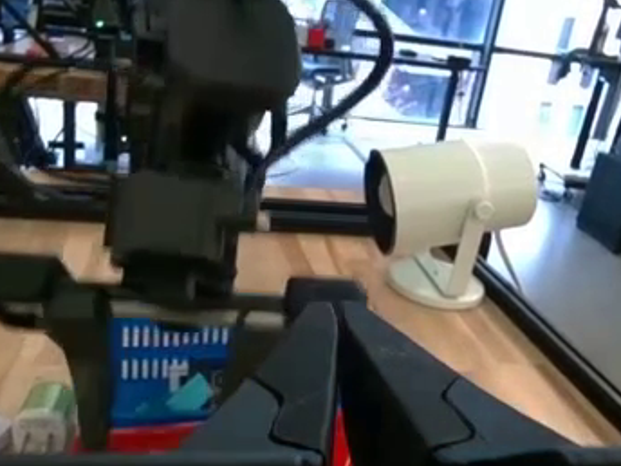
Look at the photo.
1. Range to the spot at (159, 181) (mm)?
Approximately 243 mm
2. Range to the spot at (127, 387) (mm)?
Approximately 416 mm
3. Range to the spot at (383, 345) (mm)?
Approximately 86 mm
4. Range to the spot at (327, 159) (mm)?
Approximately 3525 mm
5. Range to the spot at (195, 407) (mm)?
Approximately 342 mm
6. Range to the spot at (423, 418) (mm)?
Approximately 65 mm
